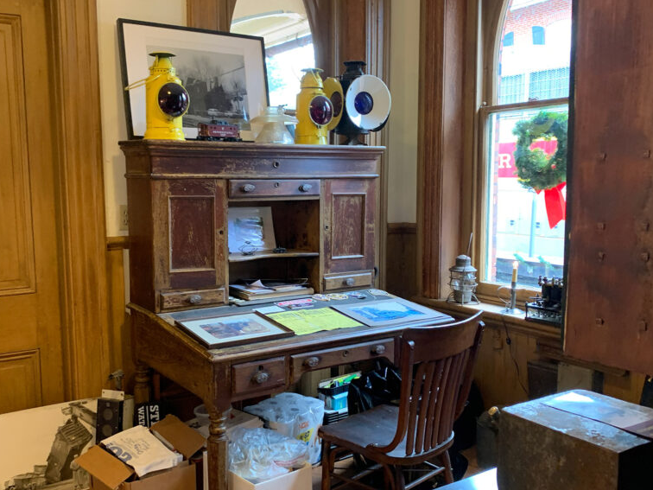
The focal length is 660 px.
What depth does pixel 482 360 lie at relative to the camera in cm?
334

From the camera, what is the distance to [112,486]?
2345 millimetres

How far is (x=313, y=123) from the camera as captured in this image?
9.71 ft

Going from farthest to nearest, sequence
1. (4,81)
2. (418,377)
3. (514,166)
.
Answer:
1. (514,166)
2. (4,81)
3. (418,377)

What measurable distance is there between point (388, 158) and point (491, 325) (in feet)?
3.47

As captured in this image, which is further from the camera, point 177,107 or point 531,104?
point 531,104

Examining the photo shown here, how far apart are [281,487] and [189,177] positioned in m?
1.22

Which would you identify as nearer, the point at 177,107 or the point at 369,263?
the point at 177,107

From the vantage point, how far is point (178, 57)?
2936mm

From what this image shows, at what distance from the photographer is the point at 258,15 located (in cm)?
330

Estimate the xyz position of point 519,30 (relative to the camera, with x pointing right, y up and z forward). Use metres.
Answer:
(0.93, 1.03, 3.27)

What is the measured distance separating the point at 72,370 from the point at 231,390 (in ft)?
3.22

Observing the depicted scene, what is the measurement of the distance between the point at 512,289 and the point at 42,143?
7.38ft

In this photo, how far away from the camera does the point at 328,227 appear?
117 inches

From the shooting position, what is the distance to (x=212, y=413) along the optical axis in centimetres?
229

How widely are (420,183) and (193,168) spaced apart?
140 cm

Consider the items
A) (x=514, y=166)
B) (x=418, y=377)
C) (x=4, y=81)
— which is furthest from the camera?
(x=514, y=166)

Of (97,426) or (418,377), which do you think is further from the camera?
(97,426)

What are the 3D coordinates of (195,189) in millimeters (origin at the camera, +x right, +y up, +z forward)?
(-517, 217, 2589)

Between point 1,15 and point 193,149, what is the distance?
3.30ft

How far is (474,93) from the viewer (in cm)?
343

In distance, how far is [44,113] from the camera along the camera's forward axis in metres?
2.79

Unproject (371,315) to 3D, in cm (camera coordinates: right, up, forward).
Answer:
(19, -30, 277)
